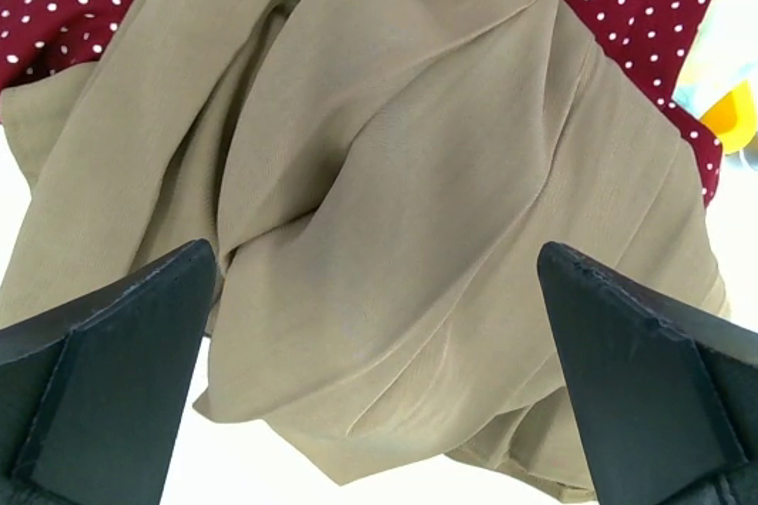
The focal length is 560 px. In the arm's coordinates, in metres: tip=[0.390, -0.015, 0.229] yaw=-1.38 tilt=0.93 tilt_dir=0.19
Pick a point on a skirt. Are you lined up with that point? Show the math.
Skirt: pixel (401, 167)
Spot straight below the gripper: (381, 248)
Offset right in the picture ≈ 0.007 m
Offset up in the picture ≈ 0.029 m
Picture right, in the arm's axes = (cos(yaw), sin(yaw)) = (cos(-1.38), sin(-1.38)) = (0.190, -0.982)
Picture up, in the arm's axes = (-sin(yaw), cos(yaw)) = (0.982, 0.190)
Move = offset right * picture right + offset up * picture up = 0.007 * (0.190, -0.982) + 0.029 * (0.982, 0.190) = (0.030, -0.001) m
Target = tip + move = (0.390, -0.015) + (0.030, -0.001) = (0.420, -0.016) m
Length of the move = sqrt(0.030^2 + (-0.001)^2) = 0.030 m
Lined up (within 0.02 m)? 0.030 >= 0.02, so no
